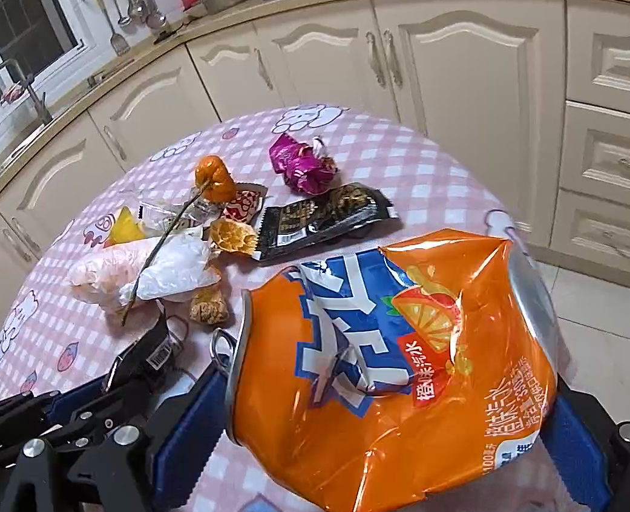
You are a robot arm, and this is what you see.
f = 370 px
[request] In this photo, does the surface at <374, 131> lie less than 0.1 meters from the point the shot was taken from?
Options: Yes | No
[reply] No
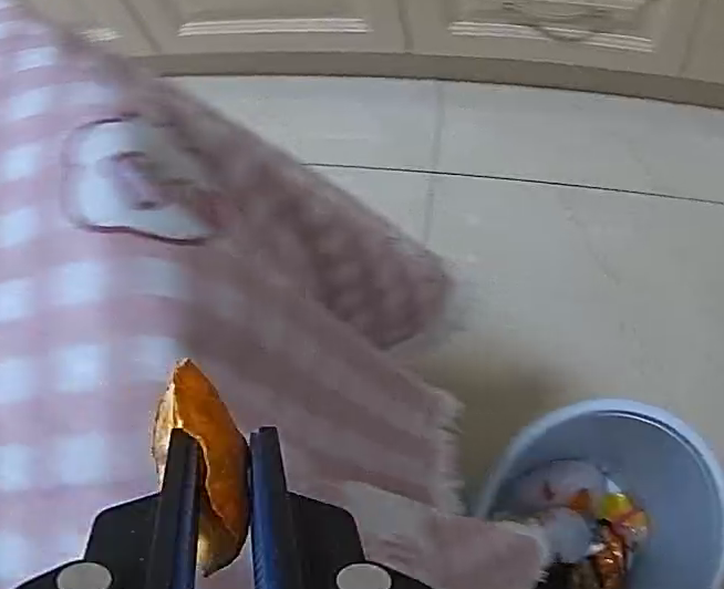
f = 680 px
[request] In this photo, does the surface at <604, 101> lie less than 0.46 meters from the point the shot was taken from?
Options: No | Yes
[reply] No
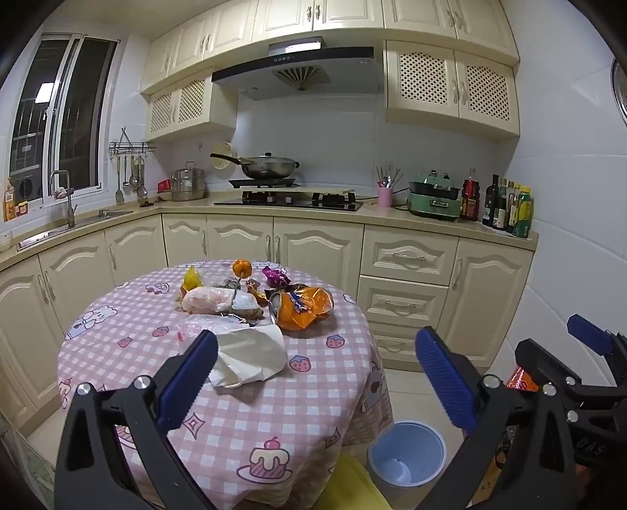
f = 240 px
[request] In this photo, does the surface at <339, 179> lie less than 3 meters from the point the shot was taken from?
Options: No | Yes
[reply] Yes
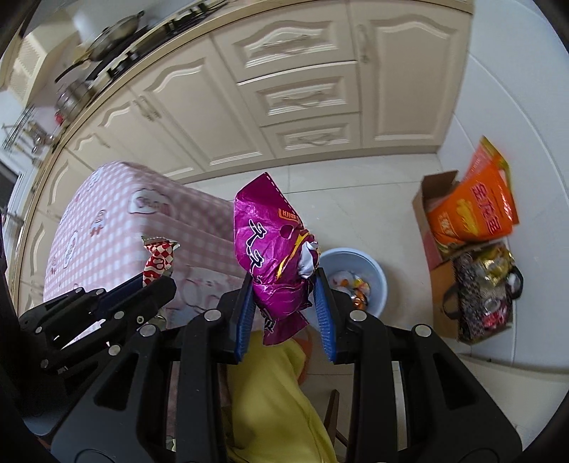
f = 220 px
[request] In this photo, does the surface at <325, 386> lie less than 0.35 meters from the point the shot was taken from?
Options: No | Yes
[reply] No
